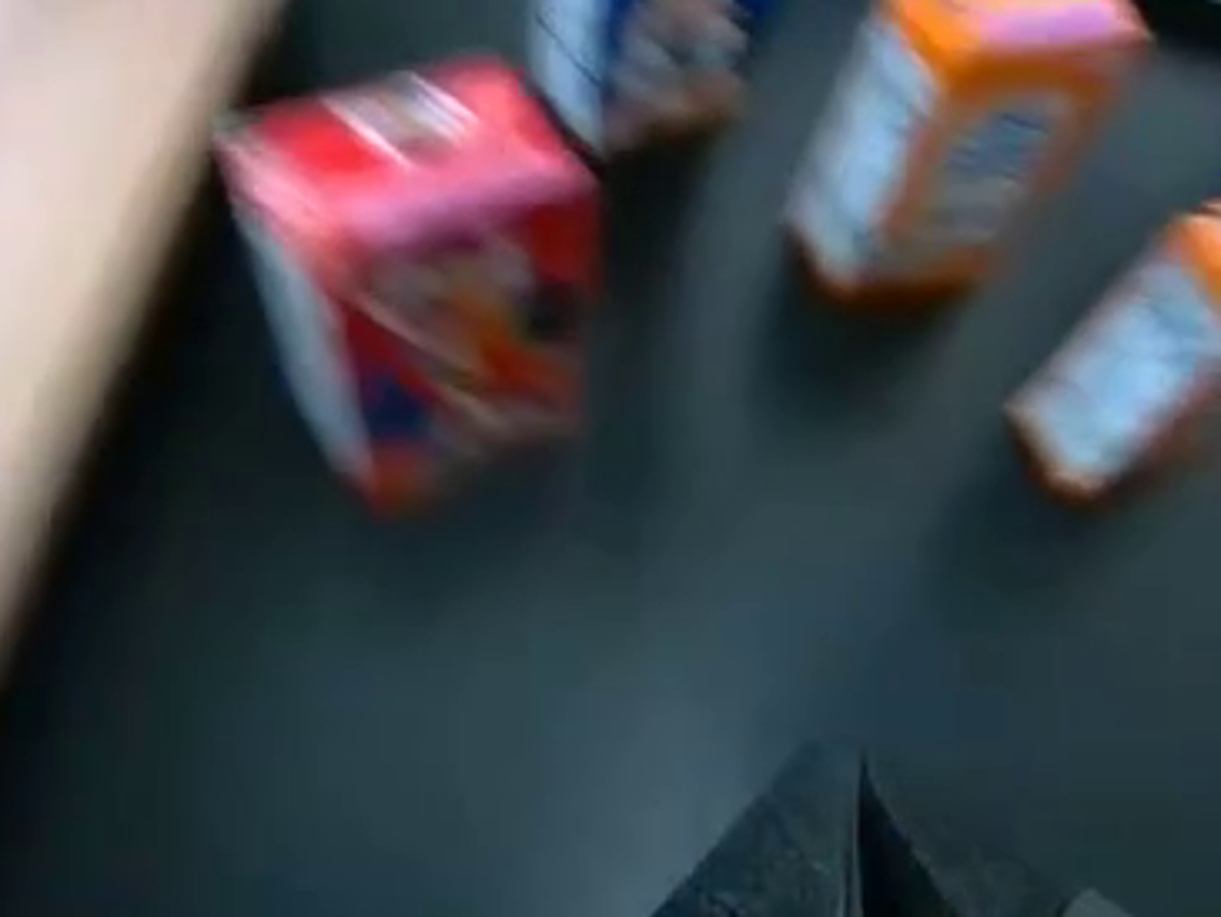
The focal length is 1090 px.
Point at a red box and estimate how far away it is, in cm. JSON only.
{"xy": [406, 179], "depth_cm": 25.2}
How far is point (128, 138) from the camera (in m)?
0.33
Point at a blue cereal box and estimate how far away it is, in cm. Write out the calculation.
Location: (637, 51)
Edge pixels: (533, 71), (744, 71)
Apparent span = 744 - 533 = 211 px
True span ≈ 8.2 cm
Distance = focal length * true span / apparent span = 1090 * 8.2 / 211 = 42.4 cm
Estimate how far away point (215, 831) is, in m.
0.30
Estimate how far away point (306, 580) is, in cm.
33.4
